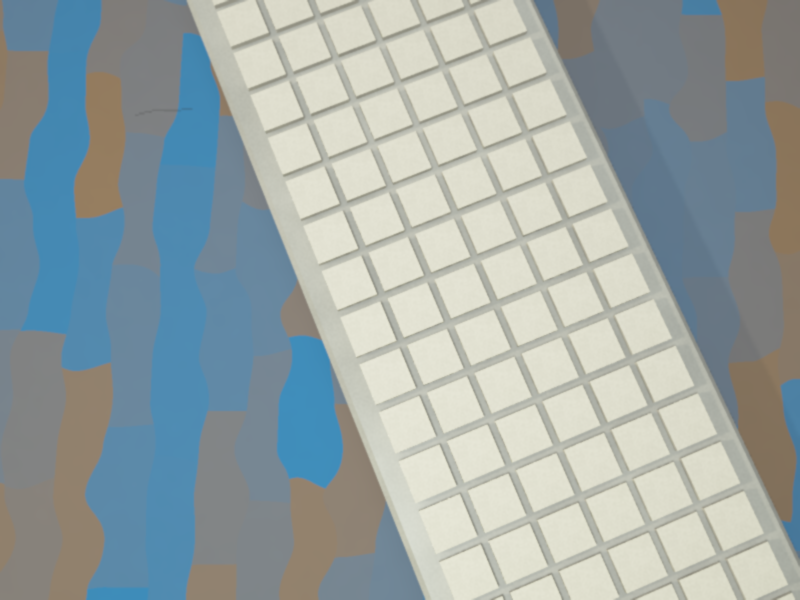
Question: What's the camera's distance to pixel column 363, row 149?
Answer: ~34.9 cm

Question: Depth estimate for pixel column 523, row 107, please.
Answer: ~34.9 cm

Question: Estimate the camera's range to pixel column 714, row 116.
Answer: ~36.7 cm

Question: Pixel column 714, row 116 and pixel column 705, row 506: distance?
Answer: ~15.7 cm

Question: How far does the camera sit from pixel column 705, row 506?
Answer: ~32.4 cm

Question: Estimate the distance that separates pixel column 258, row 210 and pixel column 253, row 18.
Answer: ~7.6 cm

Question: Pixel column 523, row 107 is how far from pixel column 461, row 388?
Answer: ~11.2 cm

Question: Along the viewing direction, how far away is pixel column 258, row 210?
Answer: ~35.9 cm

